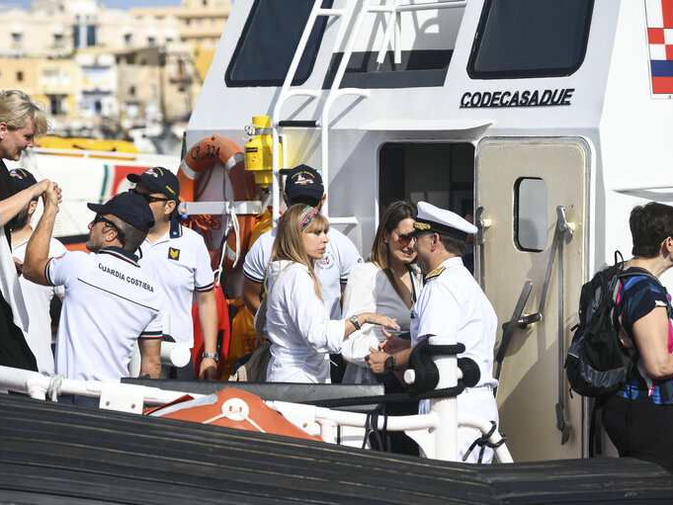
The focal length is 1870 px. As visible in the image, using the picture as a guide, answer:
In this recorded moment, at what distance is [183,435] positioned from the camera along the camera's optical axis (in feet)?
17.4

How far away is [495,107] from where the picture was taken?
9647 mm

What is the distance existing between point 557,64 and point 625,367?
207 cm

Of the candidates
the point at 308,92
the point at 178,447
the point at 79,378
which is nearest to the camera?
the point at 178,447

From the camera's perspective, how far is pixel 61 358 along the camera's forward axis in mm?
7886

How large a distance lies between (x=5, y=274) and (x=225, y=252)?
3.87 metres

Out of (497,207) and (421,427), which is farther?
(497,207)

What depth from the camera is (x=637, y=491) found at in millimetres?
5542

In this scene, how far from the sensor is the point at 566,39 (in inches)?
367

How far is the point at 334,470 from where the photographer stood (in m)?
5.25

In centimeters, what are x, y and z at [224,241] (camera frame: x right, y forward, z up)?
(-73, 1214, 7)

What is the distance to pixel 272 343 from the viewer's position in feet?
30.2

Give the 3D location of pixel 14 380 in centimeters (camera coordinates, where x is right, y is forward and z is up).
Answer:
(-112, 650, -45)

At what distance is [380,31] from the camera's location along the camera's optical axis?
12.1m

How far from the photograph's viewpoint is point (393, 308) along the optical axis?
9510 millimetres

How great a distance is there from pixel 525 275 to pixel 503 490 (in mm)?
3879

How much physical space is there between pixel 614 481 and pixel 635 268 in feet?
7.88

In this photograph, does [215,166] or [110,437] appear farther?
[215,166]

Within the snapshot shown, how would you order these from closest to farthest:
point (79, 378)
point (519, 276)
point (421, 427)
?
point (421, 427) → point (79, 378) → point (519, 276)

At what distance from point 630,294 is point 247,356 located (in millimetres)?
3170

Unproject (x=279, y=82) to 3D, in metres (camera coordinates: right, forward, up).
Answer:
(-0.37, 12.15, 1.11)

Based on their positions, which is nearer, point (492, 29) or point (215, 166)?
point (492, 29)

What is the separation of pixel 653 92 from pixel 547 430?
172 centimetres
